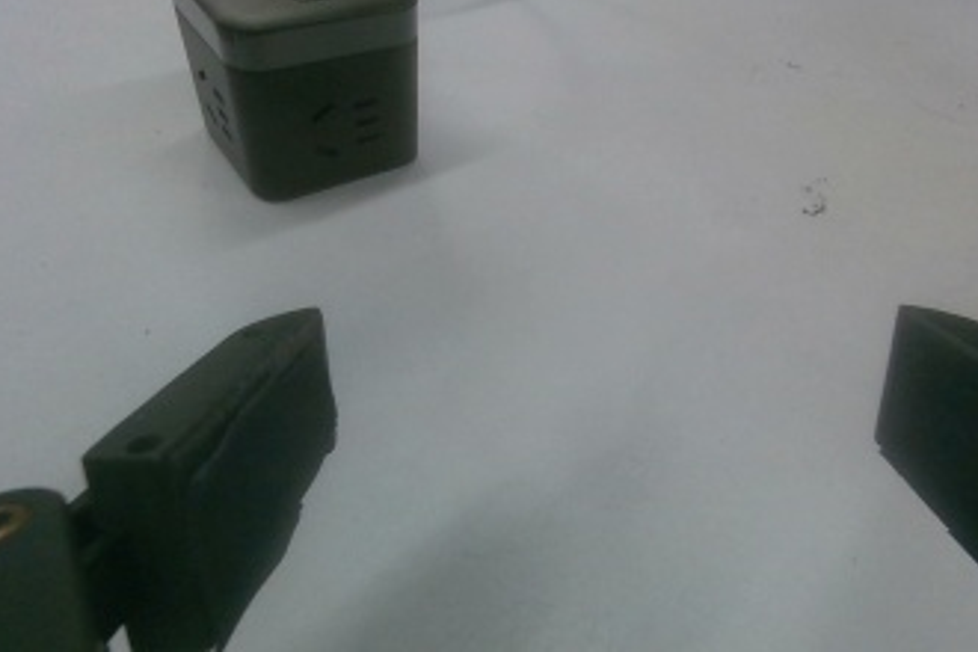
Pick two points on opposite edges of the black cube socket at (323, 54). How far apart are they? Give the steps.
Actual size ≈ 7.2 cm
Endpoints: (197, 86), (416, 31)
Apparent size = √((416 - 197)² + (86 - 31)²) = 226 px
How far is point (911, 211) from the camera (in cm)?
25.3
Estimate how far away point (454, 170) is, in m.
0.232
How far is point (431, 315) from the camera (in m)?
0.181
